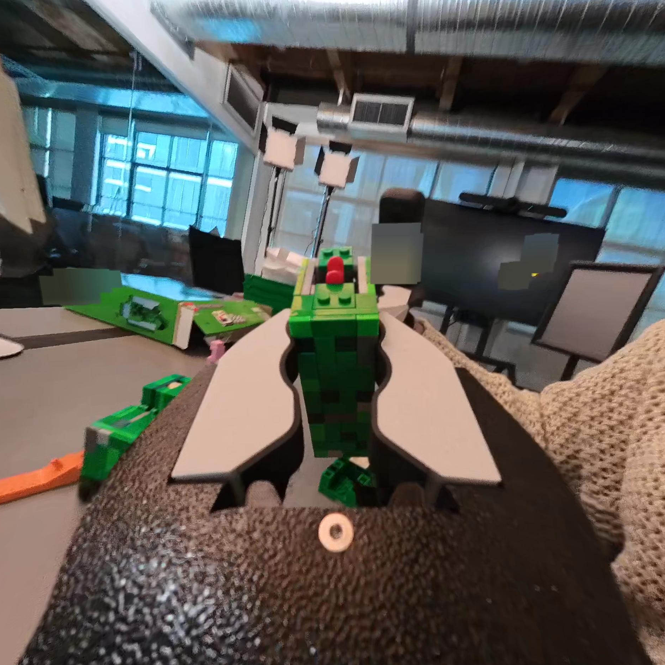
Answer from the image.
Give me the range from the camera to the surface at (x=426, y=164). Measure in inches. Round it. 159
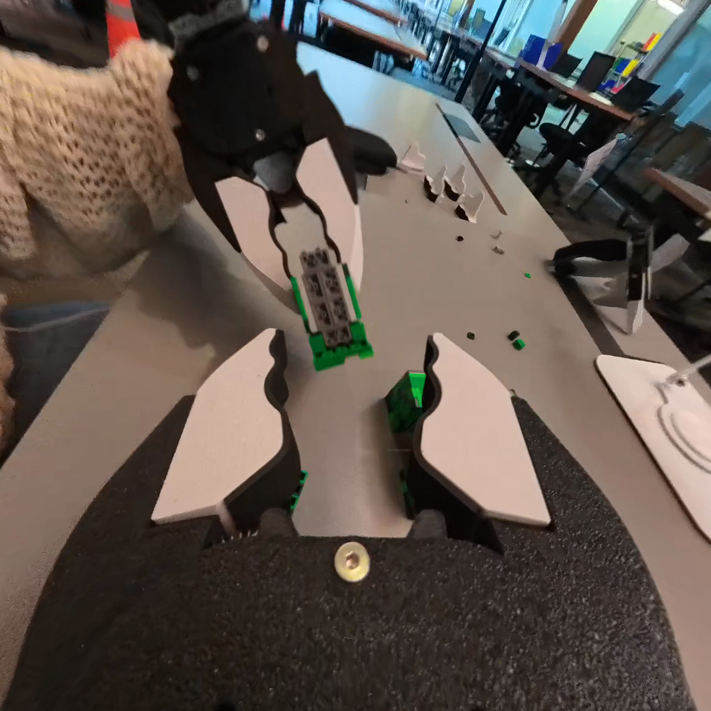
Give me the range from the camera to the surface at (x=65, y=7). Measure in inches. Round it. 101
